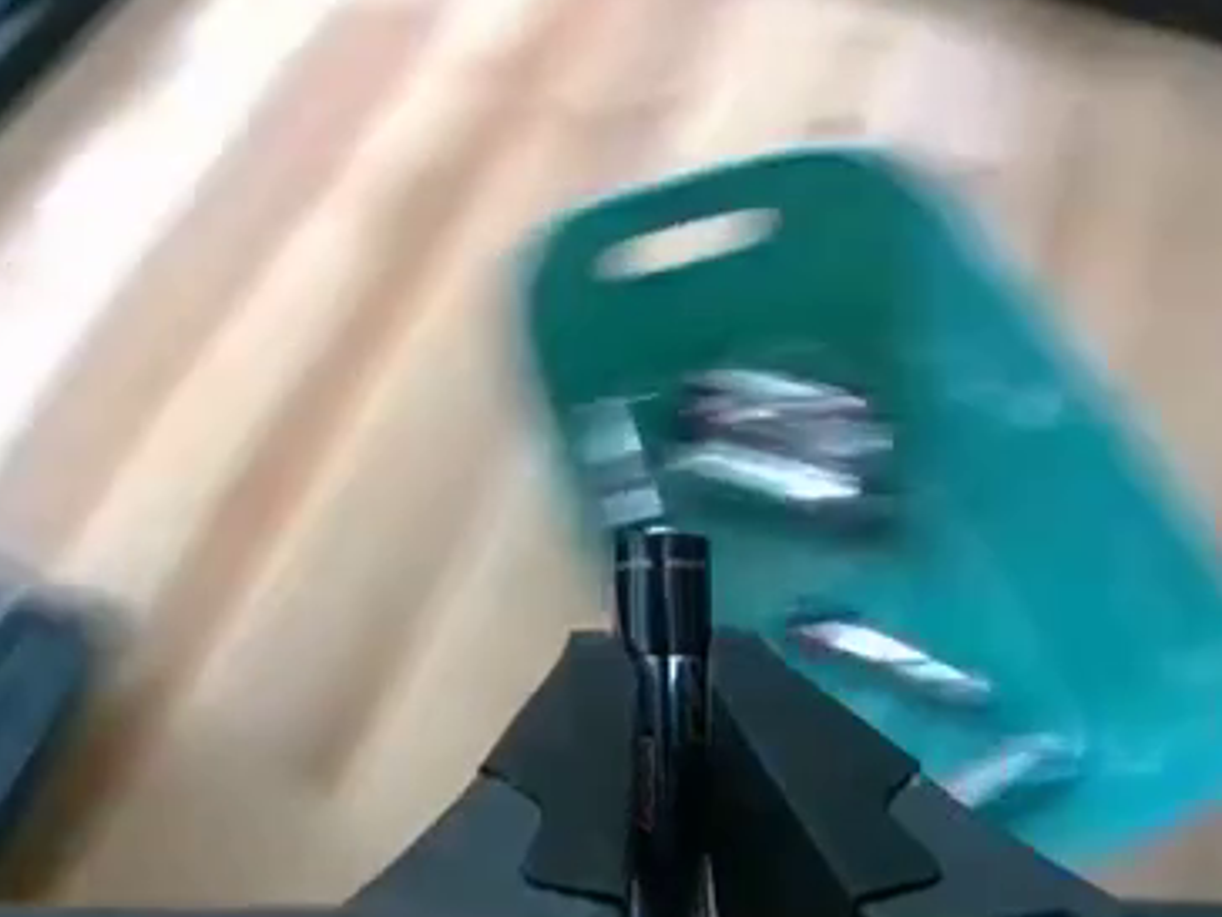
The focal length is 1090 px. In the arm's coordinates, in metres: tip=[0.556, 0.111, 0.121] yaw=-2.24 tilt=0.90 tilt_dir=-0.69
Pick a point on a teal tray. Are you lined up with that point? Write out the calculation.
Teal tray: pixel (1045, 572)
Spot straight below the gripper: (679, 690)
Gap right in the picture ≈ 0.088 m
Gap up in the picture ≈ 0.064 m
Picture right, in the arm's axes = (cos(yaw), sin(yaw)) = (cos(-2.24), sin(-2.24)) = (-0.620, -0.784)
Picture up, in the arm's axes = (-sin(yaw), cos(yaw)) = (0.784, -0.620)
Move = gap right * picture right + gap up * picture up = 0.088 * (-0.620, -0.784) + 0.064 * (0.784, -0.620) = (-0.004, -0.109) m
Target = tip + move = (0.556, 0.111) + (-0.004, -0.109) = (0.552, 0.002) m
Length of the move = sqrt((-0.004)^2 + (-0.109)^2) = 0.109 m
Lined up (within 0.02 m)? 0.109 >= 0.02, so no
